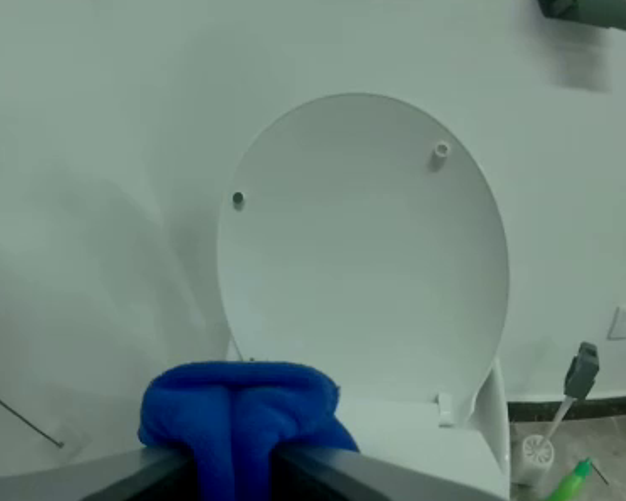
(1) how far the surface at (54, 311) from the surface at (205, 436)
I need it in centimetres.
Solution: 58.5
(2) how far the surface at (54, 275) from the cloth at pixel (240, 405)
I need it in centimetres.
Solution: 59.8
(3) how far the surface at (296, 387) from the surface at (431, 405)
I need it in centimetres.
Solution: 28.9
